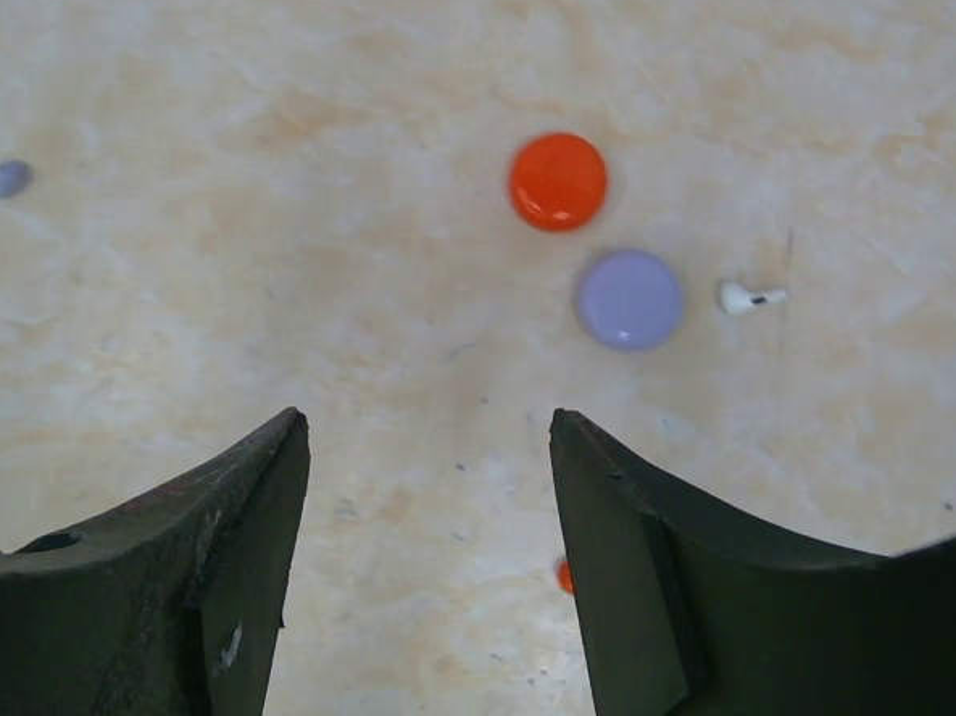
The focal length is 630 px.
For the round lavender disc to stay on its side of the gripper but get farther away, must it move left or right in the camera's view?
Right.
Gripper shoves the round lavender disc sideways, camera view: which way does it go, left or right?
Right.
